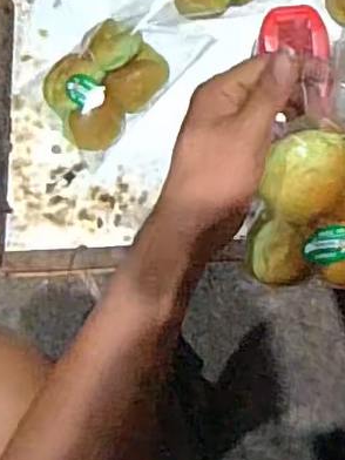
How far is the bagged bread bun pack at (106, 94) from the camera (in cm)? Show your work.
Edges: (64, 135), (153, 47)
True size ≈ 12.7 cm
Size in the image = √((153 − 64)² + (135 − 47)²) = 125 px
Focal length ≈ 680 px
Distance from the camera = focal length × true size ÷ size in the image = 680 × 12.7 ÷ 125 = 69.1 cm
